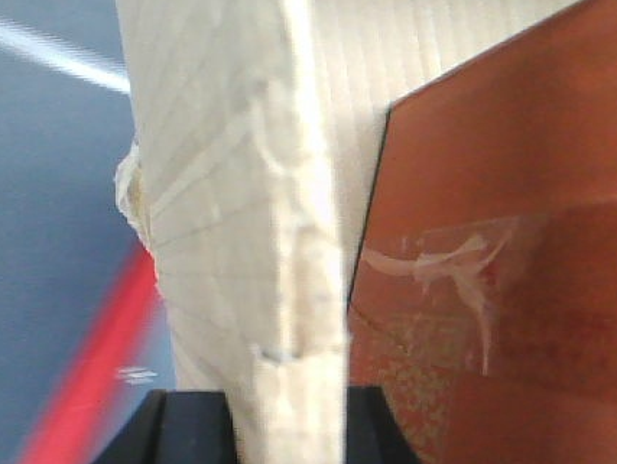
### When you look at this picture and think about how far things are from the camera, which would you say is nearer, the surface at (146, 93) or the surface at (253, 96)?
Of the surface at (146, 93) and the surface at (253, 96), the camera is closer to the surface at (253, 96).

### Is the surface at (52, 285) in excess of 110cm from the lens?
No.

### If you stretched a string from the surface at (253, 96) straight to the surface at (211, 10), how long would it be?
The actual distance between the surface at (253, 96) and the surface at (211, 10) is close to 2.0cm.

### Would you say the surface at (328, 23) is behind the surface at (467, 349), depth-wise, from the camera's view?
Yes.

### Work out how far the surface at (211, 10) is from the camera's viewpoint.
Relative to the camera, the surface at (211, 10) sits at a depth of 9.4cm.

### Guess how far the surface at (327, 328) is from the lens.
The surface at (327, 328) sits 8.0cm from the camera.

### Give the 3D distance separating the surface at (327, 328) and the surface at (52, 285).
The direct distance between the surface at (327, 328) and the surface at (52, 285) works out to 52.5cm.

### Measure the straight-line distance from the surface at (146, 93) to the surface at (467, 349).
The surface at (467, 349) lies at a distance from the surface at (146, 93) of about 10.8cm.

